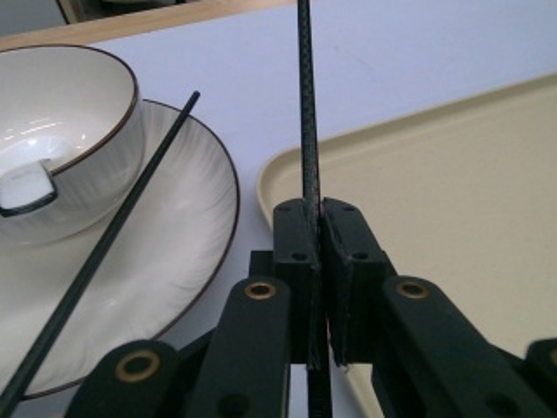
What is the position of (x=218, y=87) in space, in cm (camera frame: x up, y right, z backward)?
(9.6, -4.8, -30.0)

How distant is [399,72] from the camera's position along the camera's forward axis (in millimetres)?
316

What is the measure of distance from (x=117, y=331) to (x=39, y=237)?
0.054 meters

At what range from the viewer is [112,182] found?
0.556 ft

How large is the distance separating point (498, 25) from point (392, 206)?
0.272m

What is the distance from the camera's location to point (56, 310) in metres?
0.164

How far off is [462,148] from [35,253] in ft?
0.877

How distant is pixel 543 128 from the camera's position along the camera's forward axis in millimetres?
270

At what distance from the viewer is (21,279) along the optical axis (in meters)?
0.189

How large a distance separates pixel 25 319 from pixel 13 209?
8.9 centimetres

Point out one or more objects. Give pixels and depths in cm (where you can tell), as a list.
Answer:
- plate [166,262]: 19.6 cm
- black chopstick [305,105]
- white spoon [26,185]: 12.3 cm

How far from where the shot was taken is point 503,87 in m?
0.282

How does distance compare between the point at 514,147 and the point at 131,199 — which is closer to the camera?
the point at 131,199

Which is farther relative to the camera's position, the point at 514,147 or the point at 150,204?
the point at 514,147

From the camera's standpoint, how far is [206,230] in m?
0.202

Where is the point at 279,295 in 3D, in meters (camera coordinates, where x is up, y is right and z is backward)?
(-0.015, 0.000, -0.065)

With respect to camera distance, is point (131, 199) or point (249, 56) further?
point (249, 56)

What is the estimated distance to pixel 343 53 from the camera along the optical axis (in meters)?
0.335
